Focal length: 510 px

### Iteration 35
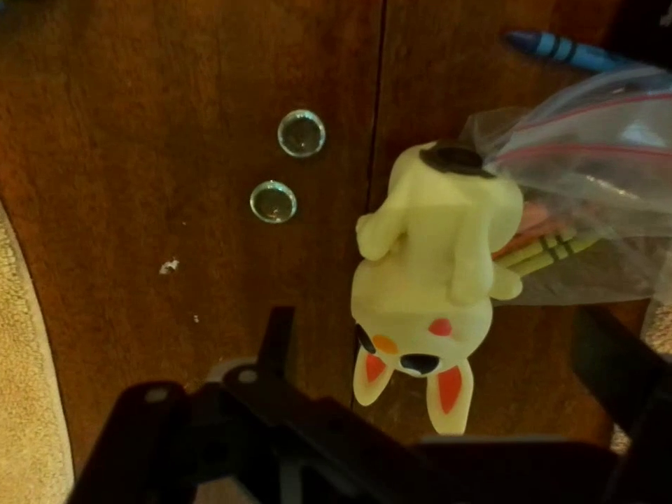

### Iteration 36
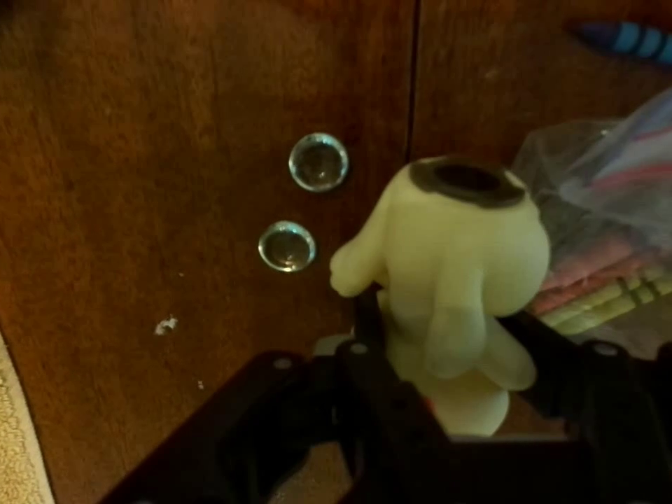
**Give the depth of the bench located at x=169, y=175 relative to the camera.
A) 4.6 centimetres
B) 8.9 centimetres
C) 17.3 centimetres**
C) 17.3 centimetres

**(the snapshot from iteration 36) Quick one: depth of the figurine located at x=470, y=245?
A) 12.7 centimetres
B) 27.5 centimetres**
A) 12.7 centimetres

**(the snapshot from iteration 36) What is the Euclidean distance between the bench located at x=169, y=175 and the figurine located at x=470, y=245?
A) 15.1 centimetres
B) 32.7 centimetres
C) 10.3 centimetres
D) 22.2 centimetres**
C) 10.3 centimetres

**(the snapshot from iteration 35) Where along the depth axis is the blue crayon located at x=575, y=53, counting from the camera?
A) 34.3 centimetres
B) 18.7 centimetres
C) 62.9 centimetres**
B) 18.7 centimetres

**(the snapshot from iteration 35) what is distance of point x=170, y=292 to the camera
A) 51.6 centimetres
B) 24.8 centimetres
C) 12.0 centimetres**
B) 24.8 centimetres

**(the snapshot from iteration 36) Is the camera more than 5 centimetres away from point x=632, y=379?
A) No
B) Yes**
B) Yes

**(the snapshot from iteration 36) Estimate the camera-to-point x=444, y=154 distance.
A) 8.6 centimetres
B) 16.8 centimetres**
B) 16.8 centimetres

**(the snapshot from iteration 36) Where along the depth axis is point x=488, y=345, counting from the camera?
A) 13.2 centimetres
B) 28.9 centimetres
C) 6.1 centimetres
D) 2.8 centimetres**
A) 13.2 centimetres

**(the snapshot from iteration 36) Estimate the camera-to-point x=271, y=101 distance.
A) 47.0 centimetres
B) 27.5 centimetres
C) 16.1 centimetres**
C) 16.1 centimetres

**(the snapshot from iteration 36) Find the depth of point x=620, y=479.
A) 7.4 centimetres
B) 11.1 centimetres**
A) 7.4 centimetres

